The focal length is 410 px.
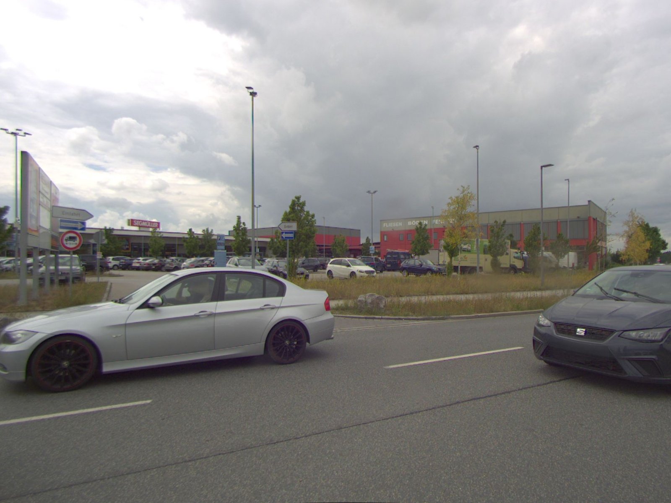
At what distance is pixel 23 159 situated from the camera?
13.0 metres

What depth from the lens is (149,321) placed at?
5342 millimetres

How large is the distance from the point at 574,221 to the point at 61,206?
81738 millimetres

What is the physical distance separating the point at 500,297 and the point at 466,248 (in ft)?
80.7

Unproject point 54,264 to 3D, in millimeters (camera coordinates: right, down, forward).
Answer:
(-13184, 577, 19930)

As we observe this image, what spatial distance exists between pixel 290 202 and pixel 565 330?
19.8 m

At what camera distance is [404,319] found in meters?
11.0

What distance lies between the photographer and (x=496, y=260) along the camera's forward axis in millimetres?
34953

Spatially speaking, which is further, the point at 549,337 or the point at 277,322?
the point at 277,322

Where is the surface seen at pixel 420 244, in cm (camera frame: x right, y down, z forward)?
(1071, -82, 5155)

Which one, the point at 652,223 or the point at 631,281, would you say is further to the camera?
the point at 652,223

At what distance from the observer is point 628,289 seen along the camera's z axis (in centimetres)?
634

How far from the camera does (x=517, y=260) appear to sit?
39905 mm

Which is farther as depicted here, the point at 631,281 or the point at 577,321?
the point at 631,281

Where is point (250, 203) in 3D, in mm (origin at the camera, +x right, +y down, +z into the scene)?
(-4740, -2573, 23224)

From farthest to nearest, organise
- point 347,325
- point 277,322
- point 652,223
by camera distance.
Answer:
point 652,223 > point 347,325 > point 277,322

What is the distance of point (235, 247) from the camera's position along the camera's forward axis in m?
46.4

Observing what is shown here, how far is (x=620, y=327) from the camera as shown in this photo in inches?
183

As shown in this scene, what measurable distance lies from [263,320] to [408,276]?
1835 centimetres

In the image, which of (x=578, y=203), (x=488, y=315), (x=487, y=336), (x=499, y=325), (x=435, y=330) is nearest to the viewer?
(x=487, y=336)

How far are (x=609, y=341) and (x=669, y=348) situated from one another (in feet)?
1.79

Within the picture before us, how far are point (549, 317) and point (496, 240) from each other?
3112cm

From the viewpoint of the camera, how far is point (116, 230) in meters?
71.5
